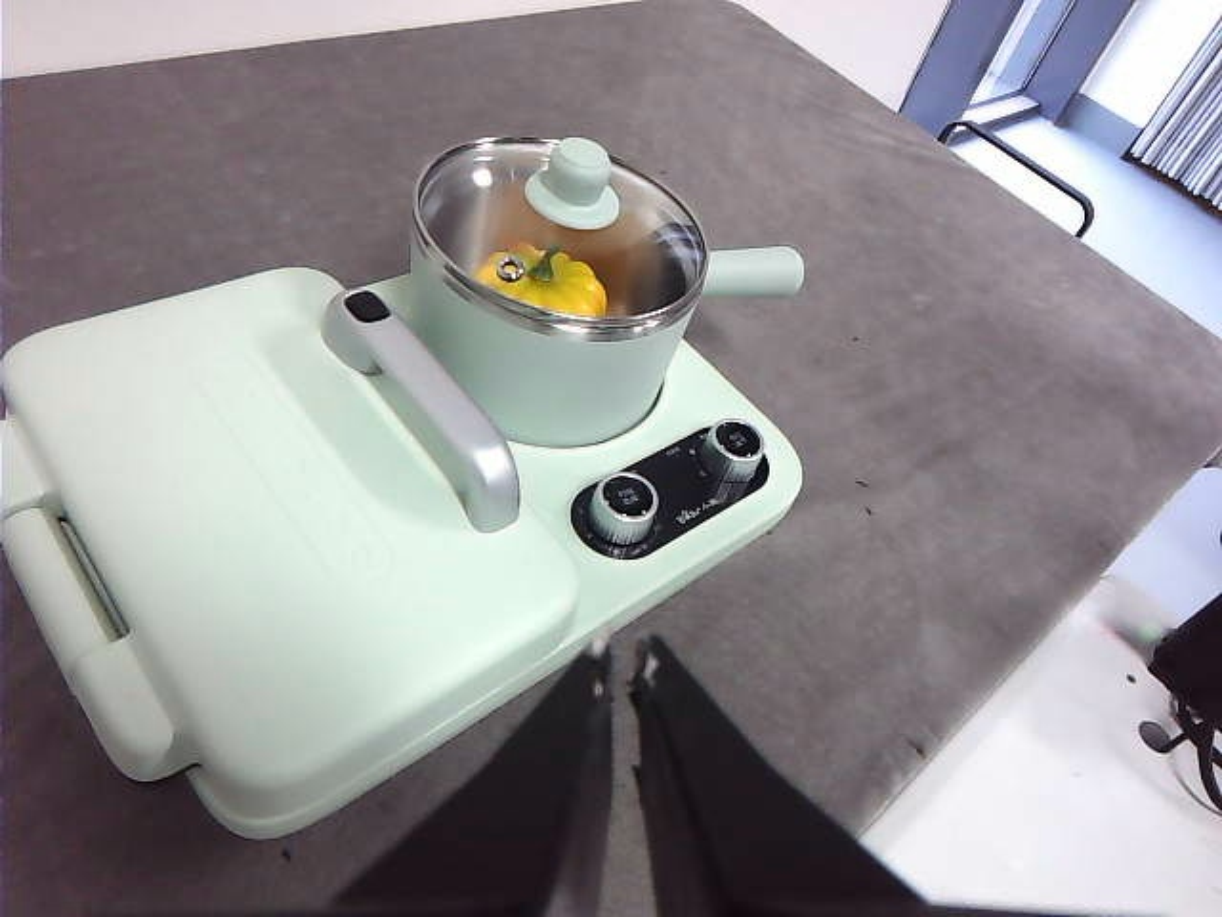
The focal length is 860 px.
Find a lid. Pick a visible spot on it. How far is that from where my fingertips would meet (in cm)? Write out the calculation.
Where the fingertips would meet: pixel (632, 667), depth: about 12.3 cm
Lid: pixel (510, 211), depth: about 47.0 cm
Forward = object depth - fingertip depth = 47.0 - 12.3 = 34.7 cm
Right of the fingertips: about -6.3 cm
Down from the fingertips: about -16.4 cm
Distance = sqrt(forward^2 + right^2 + down^2) = sqrt(34.7^2 + (-6.3)^2 + (-16.4)^2) = 38.9 cm
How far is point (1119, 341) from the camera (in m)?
0.800
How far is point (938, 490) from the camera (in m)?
0.612
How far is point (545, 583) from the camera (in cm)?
37.6
